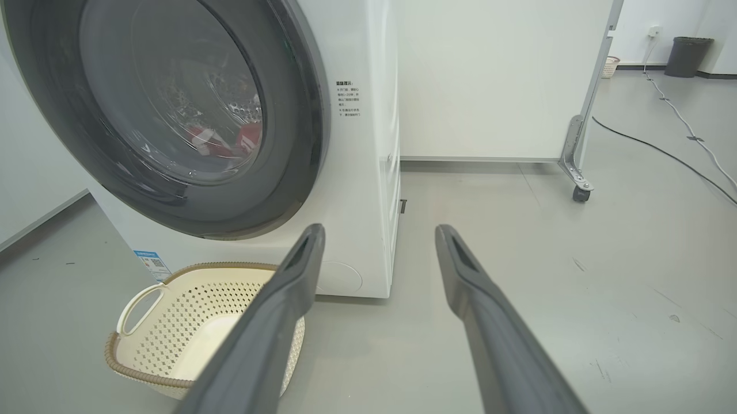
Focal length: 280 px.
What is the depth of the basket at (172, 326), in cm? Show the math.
True size ≈ 23.7 cm
Opposite edges: (134, 379), (219, 263)
Apparent size = sqrt((219 - 134)^2 + (379 - 263)^2) = 144 px
Depth = focal length * true size / apparent size = 280 * 23.7 / 144 = 46.1 cm
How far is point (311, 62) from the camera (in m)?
0.323
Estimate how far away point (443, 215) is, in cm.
89.7
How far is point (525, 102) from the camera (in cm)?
89.1
